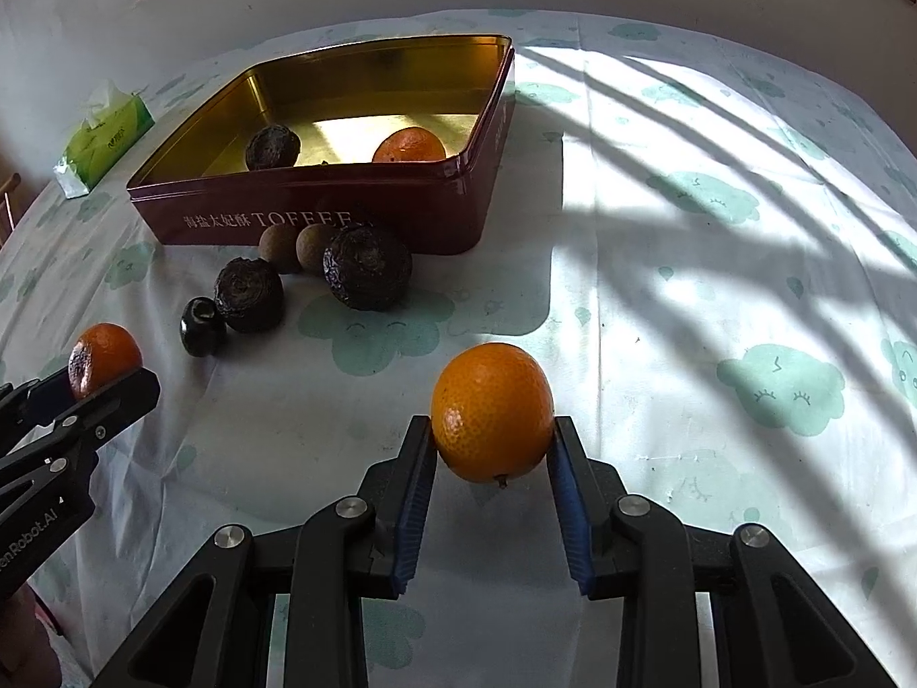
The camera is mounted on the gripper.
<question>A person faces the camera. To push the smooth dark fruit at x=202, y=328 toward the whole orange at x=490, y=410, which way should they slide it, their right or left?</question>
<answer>Left.</answer>
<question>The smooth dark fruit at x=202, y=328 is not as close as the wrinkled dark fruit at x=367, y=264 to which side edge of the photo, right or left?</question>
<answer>Right.</answer>
